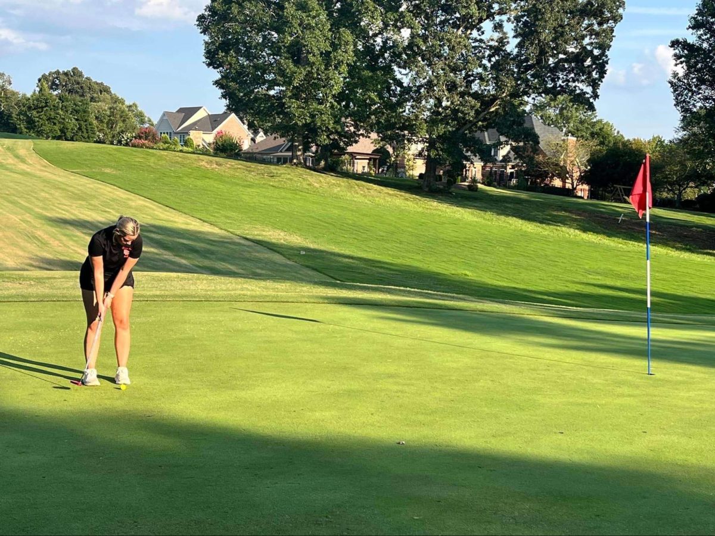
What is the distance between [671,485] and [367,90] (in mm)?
59977

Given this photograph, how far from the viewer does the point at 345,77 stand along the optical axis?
64.9 metres

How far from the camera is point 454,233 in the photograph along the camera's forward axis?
157 ft

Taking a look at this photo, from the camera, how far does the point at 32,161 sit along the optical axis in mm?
56281

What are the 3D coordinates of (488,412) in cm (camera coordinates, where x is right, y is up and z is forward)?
(131, -145, 811)

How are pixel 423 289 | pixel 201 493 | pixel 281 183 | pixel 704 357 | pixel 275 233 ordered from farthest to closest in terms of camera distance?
pixel 281 183, pixel 275 233, pixel 423 289, pixel 704 357, pixel 201 493

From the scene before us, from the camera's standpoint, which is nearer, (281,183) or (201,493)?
(201,493)

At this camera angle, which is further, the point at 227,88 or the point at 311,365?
the point at 227,88

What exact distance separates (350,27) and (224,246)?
123 ft

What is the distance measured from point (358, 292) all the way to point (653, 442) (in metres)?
14.9

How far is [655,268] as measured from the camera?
44.4 metres

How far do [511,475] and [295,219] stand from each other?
39516mm

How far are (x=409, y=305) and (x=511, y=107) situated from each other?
49.8 metres

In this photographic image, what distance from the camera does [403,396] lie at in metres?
8.76

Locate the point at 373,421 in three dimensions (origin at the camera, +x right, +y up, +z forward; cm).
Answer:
(15, -144, 761)

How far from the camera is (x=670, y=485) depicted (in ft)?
19.3

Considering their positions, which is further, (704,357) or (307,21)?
(307,21)

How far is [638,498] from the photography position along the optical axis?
218 inches

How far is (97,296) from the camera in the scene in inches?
342

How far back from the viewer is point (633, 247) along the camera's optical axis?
52031 millimetres

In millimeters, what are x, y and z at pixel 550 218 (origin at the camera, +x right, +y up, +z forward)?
(14302, 3647, 60031)

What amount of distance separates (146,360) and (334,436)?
4.13 meters

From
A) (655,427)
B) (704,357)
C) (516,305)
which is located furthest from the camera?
(516,305)
